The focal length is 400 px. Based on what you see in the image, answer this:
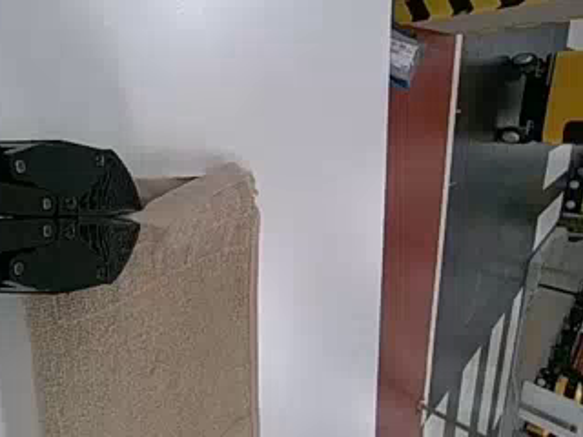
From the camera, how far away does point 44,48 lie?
0.192 meters

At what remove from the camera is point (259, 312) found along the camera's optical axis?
34.7cm

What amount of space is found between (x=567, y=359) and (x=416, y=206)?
8288mm

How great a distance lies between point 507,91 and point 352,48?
3916 millimetres

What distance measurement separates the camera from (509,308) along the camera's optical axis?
5.602 m

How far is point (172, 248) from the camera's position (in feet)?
0.842

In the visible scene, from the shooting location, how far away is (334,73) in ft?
1.198

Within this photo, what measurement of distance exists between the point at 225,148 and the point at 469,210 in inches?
137.71

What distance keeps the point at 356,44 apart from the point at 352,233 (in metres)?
0.194

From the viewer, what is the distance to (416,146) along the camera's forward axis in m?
2.336

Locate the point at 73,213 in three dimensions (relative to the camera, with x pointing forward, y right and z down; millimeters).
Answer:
(177, -101, -2)

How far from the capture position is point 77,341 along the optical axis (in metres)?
0.222

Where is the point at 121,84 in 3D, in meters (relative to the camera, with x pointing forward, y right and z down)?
(0.224, -0.100, -0.078)

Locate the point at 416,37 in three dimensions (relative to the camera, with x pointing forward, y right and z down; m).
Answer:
(2.189, 0.682, -0.998)

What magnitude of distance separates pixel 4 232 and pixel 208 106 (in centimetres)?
15.9

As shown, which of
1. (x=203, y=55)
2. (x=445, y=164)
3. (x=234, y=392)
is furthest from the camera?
(x=445, y=164)

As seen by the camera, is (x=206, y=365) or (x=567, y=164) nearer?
(x=206, y=365)

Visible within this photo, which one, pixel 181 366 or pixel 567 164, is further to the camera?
pixel 567 164

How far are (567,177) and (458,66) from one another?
20.511 feet

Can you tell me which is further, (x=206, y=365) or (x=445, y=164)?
(x=445, y=164)

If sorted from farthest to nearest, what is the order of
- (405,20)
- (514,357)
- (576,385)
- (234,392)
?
(576,385)
(514,357)
(405,20)
(234,392)

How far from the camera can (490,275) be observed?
4.414 metres

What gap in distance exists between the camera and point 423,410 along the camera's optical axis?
3.447 metres
